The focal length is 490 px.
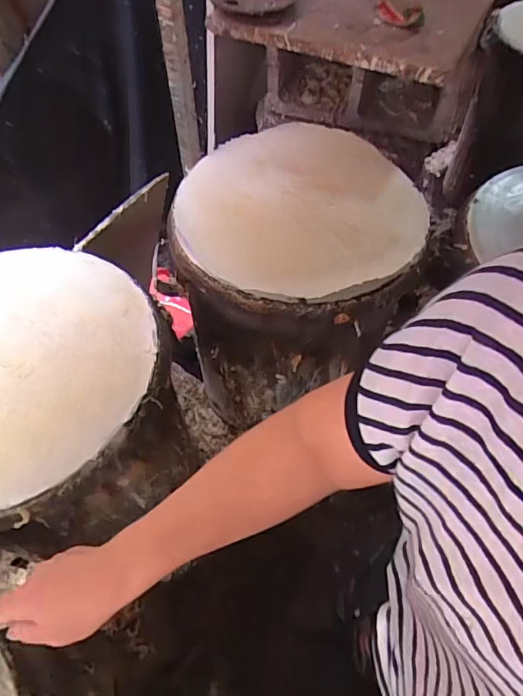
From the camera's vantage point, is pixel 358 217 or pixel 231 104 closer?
pixel 358 217

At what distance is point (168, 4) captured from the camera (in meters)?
1.01

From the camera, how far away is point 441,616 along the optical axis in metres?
0.31

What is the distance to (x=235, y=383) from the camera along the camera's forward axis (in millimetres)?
892

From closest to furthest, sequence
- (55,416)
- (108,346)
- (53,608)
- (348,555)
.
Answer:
(53,608) < (55,416) < (108,346) < (348,555)

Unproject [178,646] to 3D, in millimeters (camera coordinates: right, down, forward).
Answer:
(-192, 694, 1145)

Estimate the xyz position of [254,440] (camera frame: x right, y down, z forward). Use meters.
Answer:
(-0.005, 0.078, 0.413)

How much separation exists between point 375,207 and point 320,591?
37.20 inches

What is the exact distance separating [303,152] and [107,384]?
48.7 cm

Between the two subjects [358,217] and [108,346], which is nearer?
[108,346]

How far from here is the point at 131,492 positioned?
68.1 centimetres

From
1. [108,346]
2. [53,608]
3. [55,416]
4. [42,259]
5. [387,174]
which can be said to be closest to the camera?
[53,608]

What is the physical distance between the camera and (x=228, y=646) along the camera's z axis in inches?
45.98

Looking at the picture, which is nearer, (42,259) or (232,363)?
(42,259)

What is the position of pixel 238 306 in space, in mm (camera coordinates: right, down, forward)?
(-31, -58, 677)

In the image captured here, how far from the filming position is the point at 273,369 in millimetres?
804

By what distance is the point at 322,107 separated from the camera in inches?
40.53

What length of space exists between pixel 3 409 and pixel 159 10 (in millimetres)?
912

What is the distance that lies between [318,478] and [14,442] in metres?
0.34

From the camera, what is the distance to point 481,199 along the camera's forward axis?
30.15 inches

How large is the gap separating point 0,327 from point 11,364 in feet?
0.20

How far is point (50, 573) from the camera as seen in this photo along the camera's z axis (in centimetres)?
40.8

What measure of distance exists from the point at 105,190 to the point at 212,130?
0.57 m
